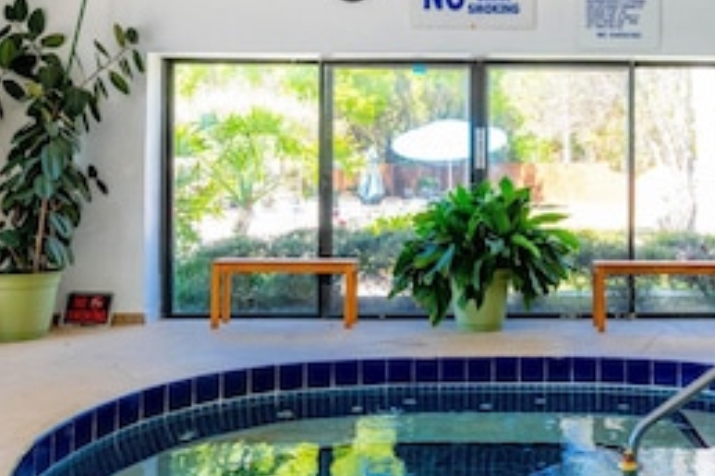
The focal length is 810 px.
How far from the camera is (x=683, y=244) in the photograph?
5558 millimetres

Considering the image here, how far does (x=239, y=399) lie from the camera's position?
4.38 meters

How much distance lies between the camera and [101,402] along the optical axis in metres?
3.81

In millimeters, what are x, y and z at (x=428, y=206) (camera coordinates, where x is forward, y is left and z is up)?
(5771, -530, 238)

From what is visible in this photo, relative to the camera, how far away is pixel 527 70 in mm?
5609

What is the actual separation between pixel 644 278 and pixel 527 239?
3.96ft

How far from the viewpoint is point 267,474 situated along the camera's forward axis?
344cm

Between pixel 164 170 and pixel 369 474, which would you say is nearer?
pixel 369 474

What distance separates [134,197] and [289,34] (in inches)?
59.7

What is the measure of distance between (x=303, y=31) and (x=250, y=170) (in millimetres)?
1056

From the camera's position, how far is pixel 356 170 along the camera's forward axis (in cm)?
582

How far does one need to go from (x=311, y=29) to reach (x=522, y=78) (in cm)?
150

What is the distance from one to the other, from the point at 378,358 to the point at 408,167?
171cm

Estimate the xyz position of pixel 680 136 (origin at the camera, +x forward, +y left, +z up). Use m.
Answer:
(5.53, -2.32, 0.73)

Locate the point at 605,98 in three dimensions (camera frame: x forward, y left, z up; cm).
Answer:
(556, -178, 100)

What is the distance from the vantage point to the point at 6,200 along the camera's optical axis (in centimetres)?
534

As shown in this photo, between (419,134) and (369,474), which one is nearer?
(369,474)

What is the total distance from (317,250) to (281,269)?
54 cm

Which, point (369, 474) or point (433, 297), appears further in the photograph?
point (433, 297)

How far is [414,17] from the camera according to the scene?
5.46m

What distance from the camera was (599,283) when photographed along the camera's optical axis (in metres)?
5.15
